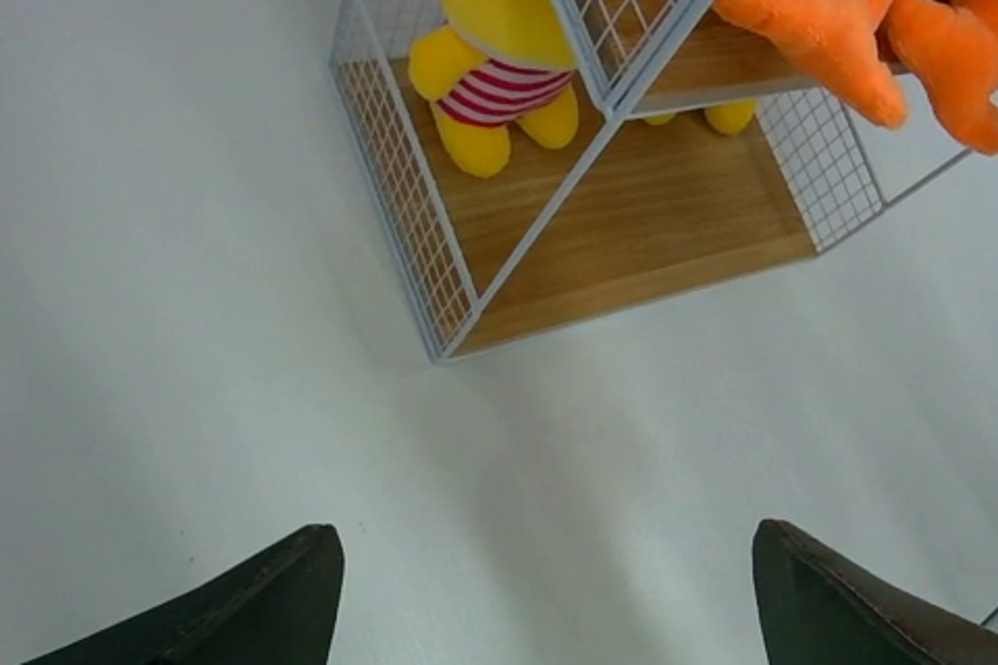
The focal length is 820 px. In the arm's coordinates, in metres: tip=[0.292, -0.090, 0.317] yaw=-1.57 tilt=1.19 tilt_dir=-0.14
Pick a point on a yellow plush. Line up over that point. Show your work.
Yellow plush: at (493, 69)
Spot straight below the gripper: (359, 637)
Error right in the image ≈ 0.040 m
Error up in the image ≈ 0.289 m
Image right, in the arm's axes = (cos(yaw), sin(yaw)) = (cos(-1.57), sin(-1.57)) = (0.001, -1.000)
Image up, in the arm's axes = (-sin(yaw), cos(yaw)) = (1.000, 0.001)
Move = error right * image right + error up * image up = 0.040 * (0.001, -1.000) + 0.289 * (1.000, 0.001) = (0.289, -0.040) m
Goal = tip + move = (0.292, -0.090) + (0.289, -0.040) = (0.581, -0.130) m
Length of the move = sqrt(0.289^2 + (-0.040)^2) = 0.292 m
Lined up before moving (within 0.02 m)? 0.292 >= 0.02, so no
